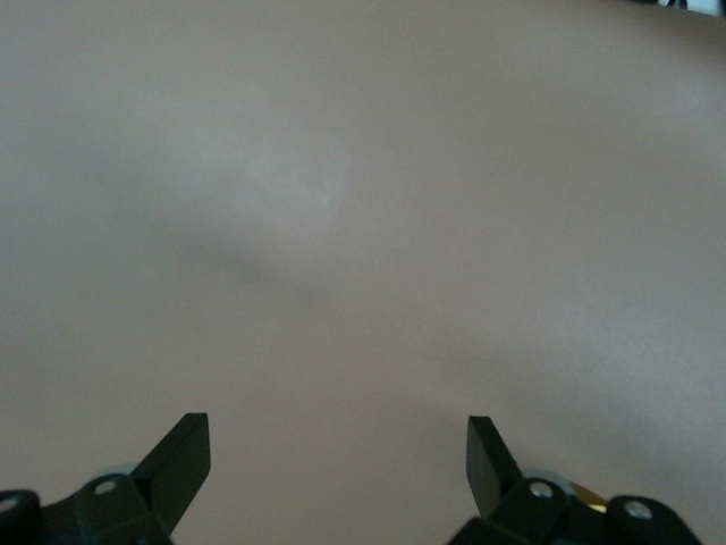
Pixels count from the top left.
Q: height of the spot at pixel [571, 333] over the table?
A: ~0.0 cm
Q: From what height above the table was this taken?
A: ~39.0 cm
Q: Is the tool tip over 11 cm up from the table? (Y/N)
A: Y
